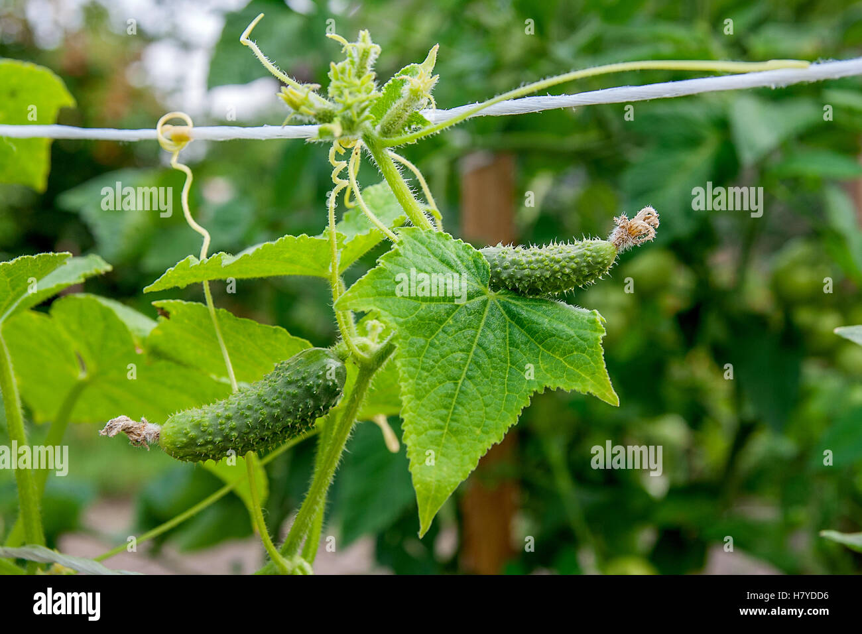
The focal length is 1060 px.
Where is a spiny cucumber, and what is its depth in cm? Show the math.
Pixel: (248, 412)
Edges: (103, 434), (345, 377)
Span in pixels = sqrt((345 - 103)^2 + (434 - 377)^2) = 249 px
Actual span ≈ 7.0 cm
Distance from the camera = focal length * actual span / span in pixels = 1060 * 7.0 / 249 = 29.8 cm
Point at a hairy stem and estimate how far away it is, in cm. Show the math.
Pixel: (331, 457)
Edges: (288, 557), (388, 343)
Span in pixels = sqrt((388 - 288)^2 + (557 - 343)^2) = 236 px
Actual span ≈ 7.2 cm
Distance from the camera = focal length * actual span / span in pixels = 1060 * 7.2 / 236 = 32.3 cm
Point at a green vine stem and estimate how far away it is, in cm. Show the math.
Pixel: (607, 70)
Edges: (386, 139), (807, 63)
Span in pixels = sqrt((807 - 386)^2 + (139 - 63)^2) = 428 px
Actual span ≈ 12.0 cm
Distance from the camera = focal length * actual span / span in pixels = 1060 * 12.0 / 428 = 29.7 cm
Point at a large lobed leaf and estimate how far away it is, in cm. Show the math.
Pixel: (471, 357)
Edges: (427, 233), (499, 440)
Span in pixels = sqrt((499 - 427)^2 + (440 - 233)^2) = 219 px
Actual span ≈ 6.2 cm
Distance from the camera = focal length * actual span / span in pixels = 1060 * 6.2 / 219 = 30.0 cm
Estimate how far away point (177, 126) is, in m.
0.333
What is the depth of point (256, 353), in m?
0.363
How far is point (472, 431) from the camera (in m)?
0.293
